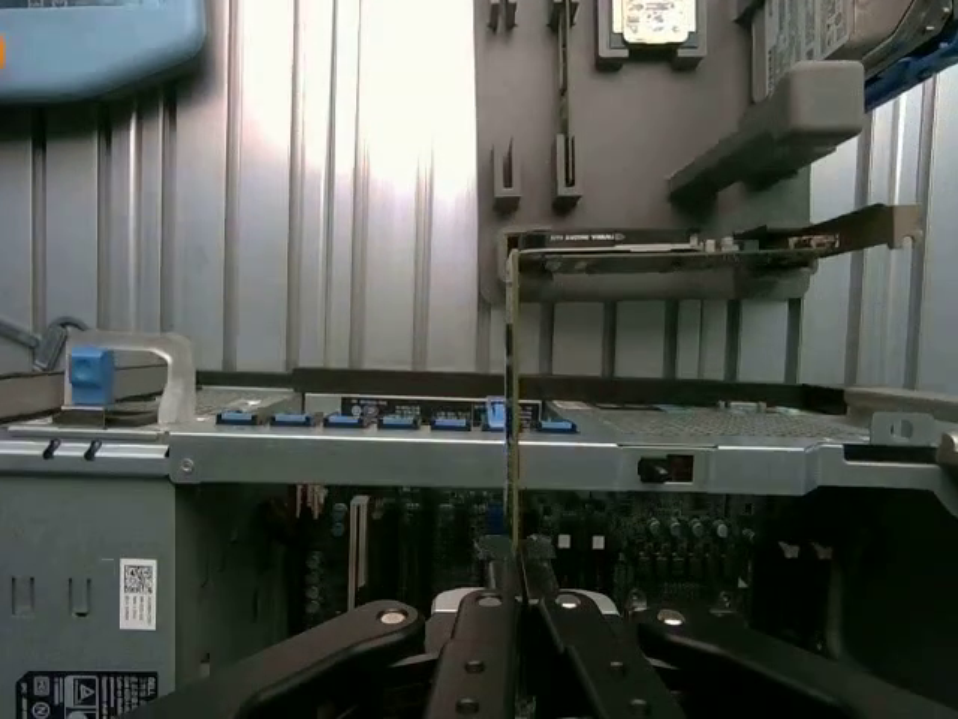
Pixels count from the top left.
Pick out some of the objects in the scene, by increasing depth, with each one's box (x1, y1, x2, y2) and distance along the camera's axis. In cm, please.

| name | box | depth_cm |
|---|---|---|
| gray plastic holder | [669, 61, 865, 202] | 22.6 |
| light blue plastic device | [0, 0, 207, 103] | 32.0 |

